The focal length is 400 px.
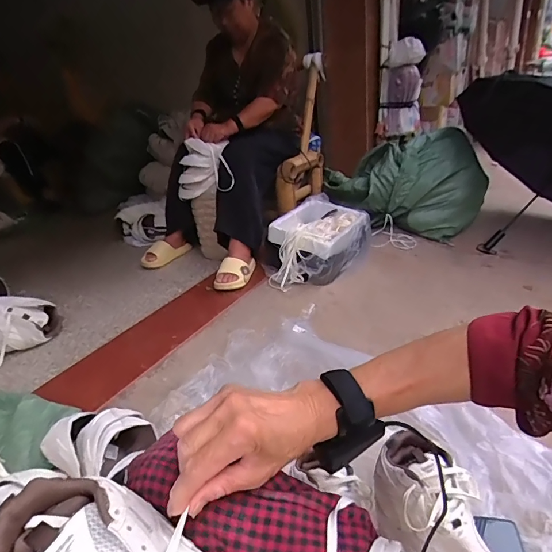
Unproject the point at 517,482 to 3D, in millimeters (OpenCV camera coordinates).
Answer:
(444, 379, 738)

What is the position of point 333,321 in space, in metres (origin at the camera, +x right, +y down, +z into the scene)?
(0.175, 0.137, 1.220)

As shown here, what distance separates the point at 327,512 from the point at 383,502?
1.078ft

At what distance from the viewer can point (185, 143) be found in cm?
139.7

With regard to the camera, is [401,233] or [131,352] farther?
[401,233]

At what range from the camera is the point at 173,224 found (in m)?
1.622

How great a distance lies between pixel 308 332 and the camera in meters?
1.144

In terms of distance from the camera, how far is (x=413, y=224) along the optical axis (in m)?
1.688

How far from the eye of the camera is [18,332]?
44.02 inches

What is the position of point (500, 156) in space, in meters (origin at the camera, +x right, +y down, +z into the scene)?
(1.061, -0.564, 1.901)

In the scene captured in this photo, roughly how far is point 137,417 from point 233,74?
1.242 meters

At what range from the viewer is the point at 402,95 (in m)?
1.868

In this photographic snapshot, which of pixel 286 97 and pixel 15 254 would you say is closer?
pixel 286 97

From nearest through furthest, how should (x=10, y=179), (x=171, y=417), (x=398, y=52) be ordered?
(x=171, y=417) < (x=398, y=52) < (x=10, y=179)

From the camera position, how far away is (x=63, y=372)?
1.066 meters

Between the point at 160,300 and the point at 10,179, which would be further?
the point at 10,179

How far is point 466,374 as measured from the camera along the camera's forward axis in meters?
0.364

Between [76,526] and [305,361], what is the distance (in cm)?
77.7

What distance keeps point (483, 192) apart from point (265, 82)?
1094 mm

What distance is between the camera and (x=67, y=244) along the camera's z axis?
6.894 ft

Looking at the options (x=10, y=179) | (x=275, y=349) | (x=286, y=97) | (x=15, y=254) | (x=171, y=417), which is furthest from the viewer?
(x=10, y=179)

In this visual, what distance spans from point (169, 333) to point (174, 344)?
57 mm

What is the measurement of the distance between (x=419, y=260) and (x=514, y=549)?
101.8 cm
